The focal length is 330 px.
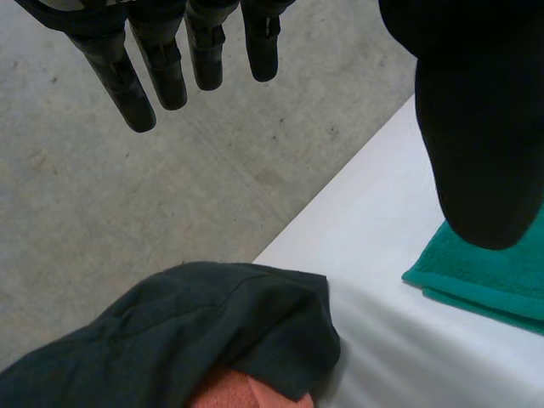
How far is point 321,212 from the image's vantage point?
0.62 m

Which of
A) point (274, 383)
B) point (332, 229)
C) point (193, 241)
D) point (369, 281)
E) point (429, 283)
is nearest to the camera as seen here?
point (274, 383)

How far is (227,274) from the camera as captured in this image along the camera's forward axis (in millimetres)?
304

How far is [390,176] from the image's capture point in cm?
51.5

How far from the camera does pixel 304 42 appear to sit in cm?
70.6

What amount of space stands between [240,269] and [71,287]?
448mm

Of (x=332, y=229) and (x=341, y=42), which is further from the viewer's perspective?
(x=341, y=42)

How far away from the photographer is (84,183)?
597 millimetres

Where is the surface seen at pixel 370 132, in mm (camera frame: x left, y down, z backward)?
(-222, -171, -761)

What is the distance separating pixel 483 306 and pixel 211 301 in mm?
207

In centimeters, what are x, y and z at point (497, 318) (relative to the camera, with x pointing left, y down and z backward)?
(-15.3, 7.6, -22.6)

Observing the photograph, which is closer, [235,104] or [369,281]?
[369,281]

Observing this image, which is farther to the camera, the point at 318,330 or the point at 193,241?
the point at 193,241

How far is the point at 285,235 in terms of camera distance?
0.67 m

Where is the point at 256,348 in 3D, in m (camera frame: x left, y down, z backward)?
(0.012, 0.106, -0.249)

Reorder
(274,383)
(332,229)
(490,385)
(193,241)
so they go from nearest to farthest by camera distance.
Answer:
(490,385) → (274,383) → (332,229) → (193,241)

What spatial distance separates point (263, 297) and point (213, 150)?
1.479 feet

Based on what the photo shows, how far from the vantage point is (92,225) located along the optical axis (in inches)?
23.76

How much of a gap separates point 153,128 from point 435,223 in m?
0.51

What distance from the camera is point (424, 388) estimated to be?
0.744 feet

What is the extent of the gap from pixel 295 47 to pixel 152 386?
2.214 feet

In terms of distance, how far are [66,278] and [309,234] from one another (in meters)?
0.44

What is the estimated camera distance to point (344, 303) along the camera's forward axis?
1.172 feet
